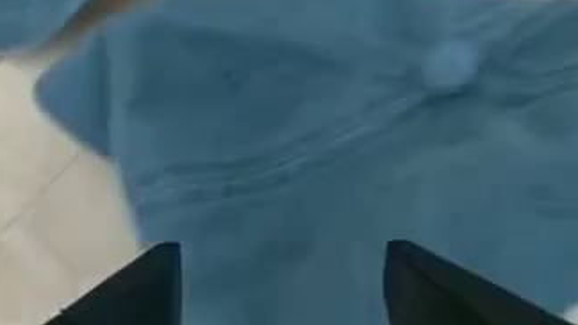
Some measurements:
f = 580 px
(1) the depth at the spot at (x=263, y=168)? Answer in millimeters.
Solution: 206
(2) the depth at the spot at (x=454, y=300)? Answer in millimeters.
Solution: 81
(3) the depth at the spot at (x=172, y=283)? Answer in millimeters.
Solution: 88
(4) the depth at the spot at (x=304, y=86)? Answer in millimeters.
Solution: 203
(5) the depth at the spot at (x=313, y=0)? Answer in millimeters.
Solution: 199
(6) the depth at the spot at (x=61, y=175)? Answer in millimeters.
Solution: 213
